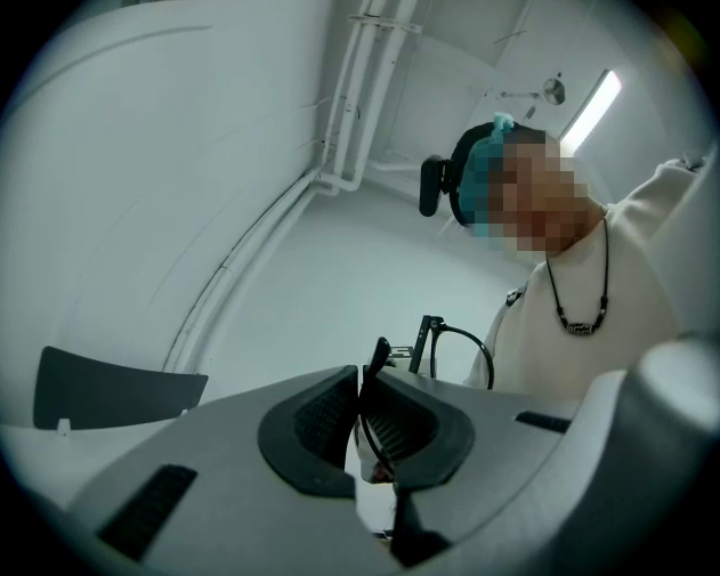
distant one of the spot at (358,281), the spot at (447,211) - The spot at (447,211).
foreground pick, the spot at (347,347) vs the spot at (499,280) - The spot at (347,347).
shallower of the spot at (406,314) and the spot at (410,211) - The spot at (406,314).
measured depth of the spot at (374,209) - 5.7 ft.
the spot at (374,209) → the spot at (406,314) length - 3.8 ft.
